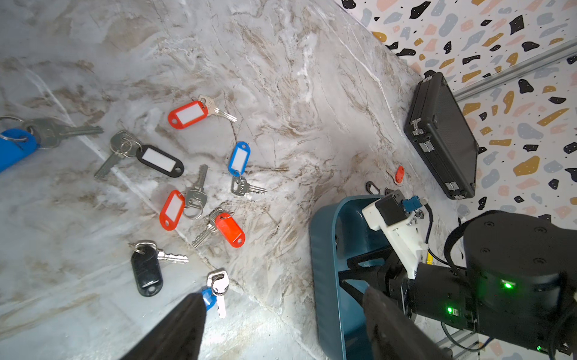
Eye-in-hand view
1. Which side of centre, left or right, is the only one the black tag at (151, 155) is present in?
Left
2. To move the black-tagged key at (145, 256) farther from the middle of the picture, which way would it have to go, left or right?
Left
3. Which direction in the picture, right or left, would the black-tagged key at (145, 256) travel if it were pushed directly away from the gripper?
Left
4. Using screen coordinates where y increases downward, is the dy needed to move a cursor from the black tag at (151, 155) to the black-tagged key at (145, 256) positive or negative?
Positive
